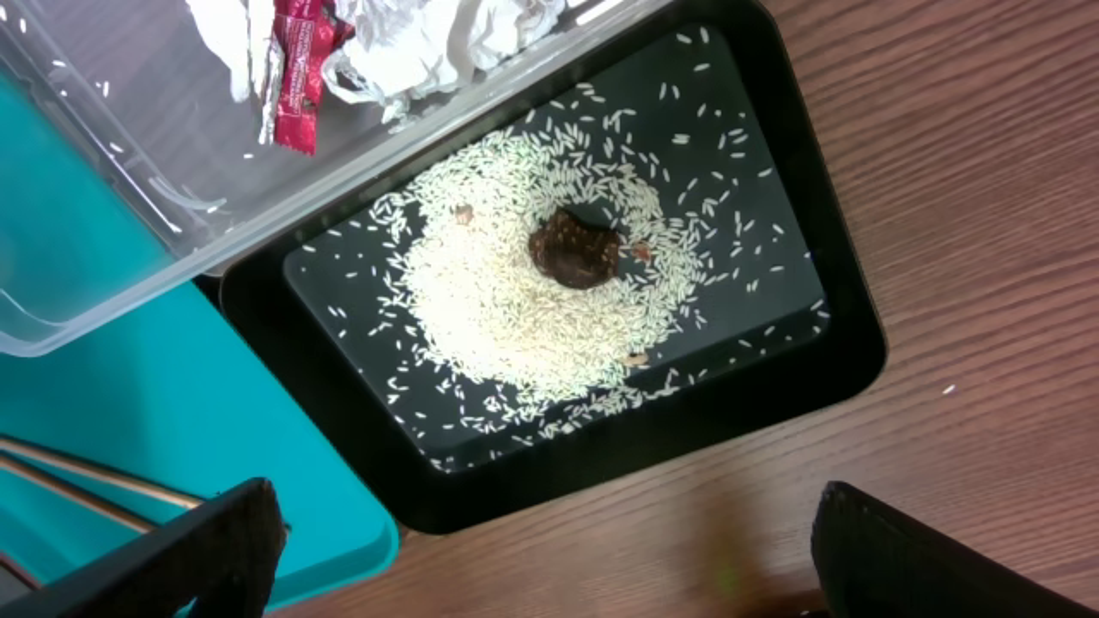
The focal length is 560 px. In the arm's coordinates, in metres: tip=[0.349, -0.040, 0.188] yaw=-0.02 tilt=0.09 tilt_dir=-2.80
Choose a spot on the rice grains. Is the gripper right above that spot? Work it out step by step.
Rice grains: at (514, 294)
Spot straight below the gripper: (580, 202)
Offset right in the image ≈ -0.033 m
Offset up in the image ≈ -0.050 m
Image right, in the arm's axes = (cos(yaw), sin(yaw)) = (cos(-0.02), sin(-0.02)) = (1.000, -0.020)
Image up, in the arm's axes = (-sin(yaw), cos(yaw)) = (0.020, 1.000)
Move = offset right * image right + offset up * image up = -0.033 * (1.000, -0.020) + (-0.050) * (0.020, 1.000) = (-0.034, -0.049) m
Goal = tip + move = (0.349, -0.040) + (-0.034, -0.049) = (0.315, -0.089) m
Length of the move = sqrt((-0.034)^2 + (-0.049)^2) = 0.060 m
Lined up (within 0.02 m)? 0.060 >= 0.02, so no
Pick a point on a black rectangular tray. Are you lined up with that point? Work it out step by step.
Black rectangular tray: at (852, 335)
Spot straight below the gripper: (580, 202)
Offset right in the image ≈ 0.132 m
Offset up in the image ≈ -0.056 m
Image right, in the arm's axes = (cos(yaw), sin(yaw)) = (cos(-0.02), sin(-0.02)) = (1.000, -0.020)
Image up, in the arm's axes = (-sin(yaw), cos(yaw)) = (0.020, 1.000)
Move = offset right * image right + offset up * image up = 0.132 * (1.000, -0.020) + (-0.056) * (0.020, 1.000) = (0.131, -0.059) m
Goal = tip + move = (0.349, -0.040) + (0.131, -0.059) = (0.480, -0.099) m
Length of the move = sqrt(0.131^2 + (-0.059)^2) = 0.144 m
Lined up (within 0.02 m)? 0.144 >= 0.02, so no
